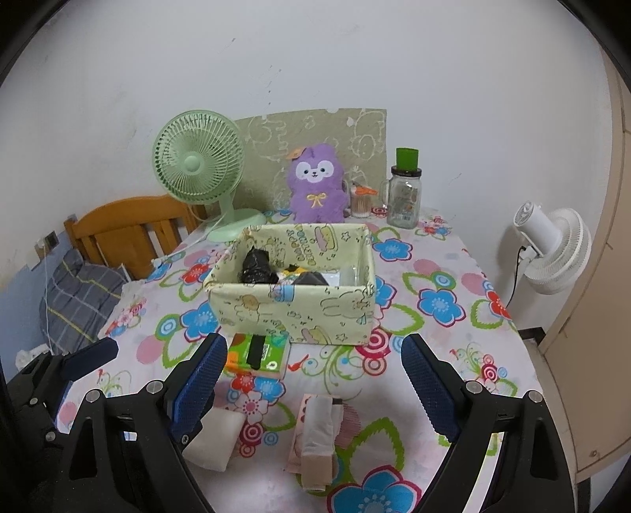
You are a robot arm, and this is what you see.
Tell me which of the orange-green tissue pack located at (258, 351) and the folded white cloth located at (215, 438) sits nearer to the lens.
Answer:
folded white cloth
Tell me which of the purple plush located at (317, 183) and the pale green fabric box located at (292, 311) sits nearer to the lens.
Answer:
pale green fabric box
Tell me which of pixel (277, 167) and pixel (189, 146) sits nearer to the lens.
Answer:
pixel (189, 146)
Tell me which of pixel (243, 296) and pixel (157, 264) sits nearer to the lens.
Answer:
pixel (243, 296)
